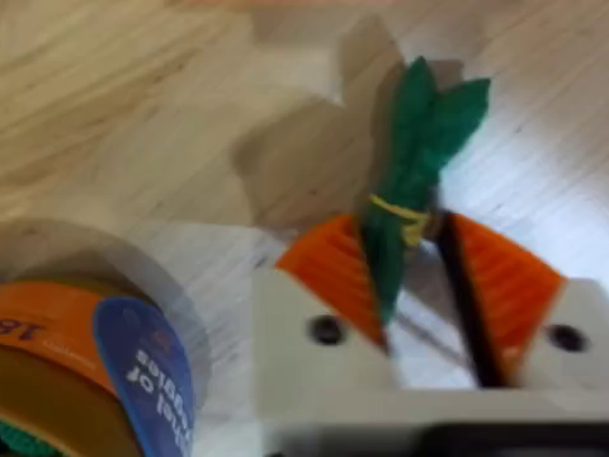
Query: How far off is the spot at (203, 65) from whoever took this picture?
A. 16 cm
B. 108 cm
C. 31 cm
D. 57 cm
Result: A
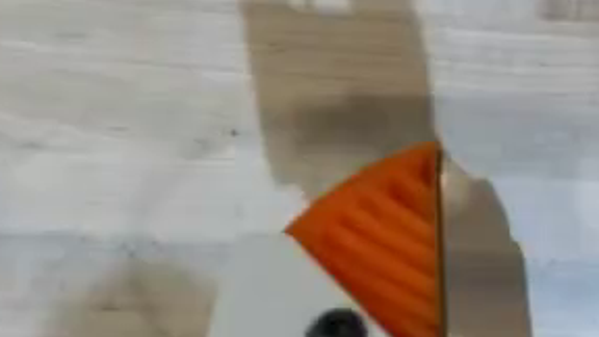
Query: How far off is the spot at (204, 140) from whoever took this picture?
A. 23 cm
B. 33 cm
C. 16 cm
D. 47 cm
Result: D
